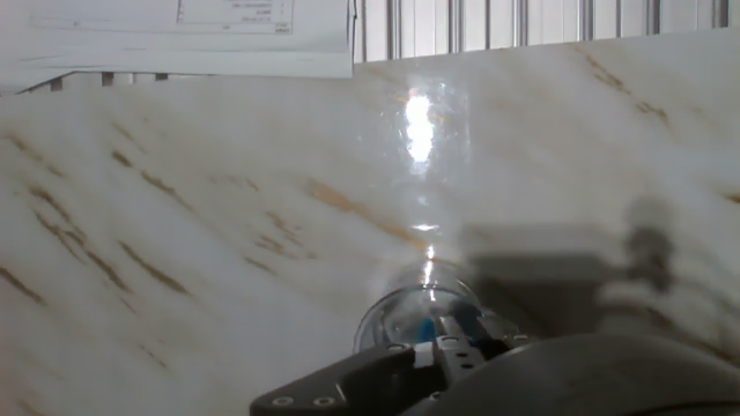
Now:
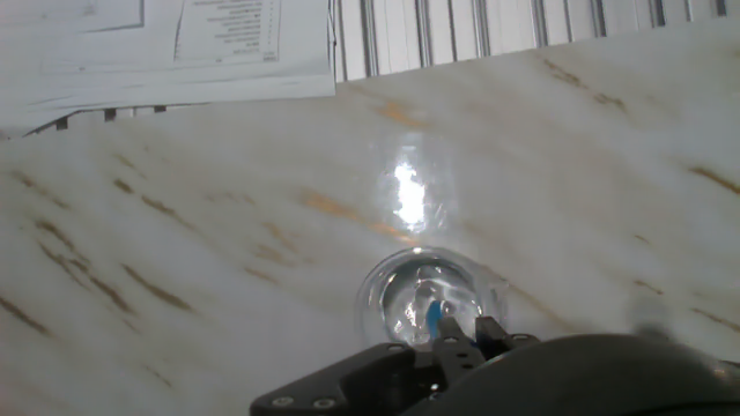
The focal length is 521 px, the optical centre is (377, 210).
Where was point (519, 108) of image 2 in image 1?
[552, 109]
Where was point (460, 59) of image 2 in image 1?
[493, 46]
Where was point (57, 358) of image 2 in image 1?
[54, 330]
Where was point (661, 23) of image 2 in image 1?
[724, 22]
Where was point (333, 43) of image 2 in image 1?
[353, 17]
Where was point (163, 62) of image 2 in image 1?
[165, 25]
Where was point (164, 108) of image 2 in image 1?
[166, 76]
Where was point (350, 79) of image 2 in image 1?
[370, 60]
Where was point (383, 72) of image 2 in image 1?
[406, 54]
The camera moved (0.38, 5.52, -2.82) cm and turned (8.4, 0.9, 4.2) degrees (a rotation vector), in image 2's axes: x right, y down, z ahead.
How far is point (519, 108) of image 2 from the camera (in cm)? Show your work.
Match in image 1: (552, 109)
Lens distortion: small
With the camera's turn undone = (552, 109) rotated by (-8.4, -0.9, -4.2) degrees = (535, 175)
Parallax in y = 175 − 108 = 67 px
Pixels from centre = 175 − 210 = -35 px
Depth = (focal length × move down − pixels from centre × move ahead) / parallax = (521 × 5.52 − (-35) × (-2.82)) / 67 = (2875.92 − 98.7) / 67 = 2777.22 / 67 = 41.5 cm
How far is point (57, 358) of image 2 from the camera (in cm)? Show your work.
Match in image 1: (54, 330)
Lens distortion: small
With the camera's turn undone = (54, 330) rotated by (-8.4, -0.9, -4.2) degrees = (39, 441)
Parallax in y = 441 − 358 = 83 px
Pixels from centre = 441 − 210 = 231 px
Depth = (focal length × move down − pixels from centre × move ahead) / parallax = (521 × 5.52 − 231 × (-2.82)) / 83 = (2875.92 − (-651.42)) / 83 = 3527.34 / 83 = 42.5 cm
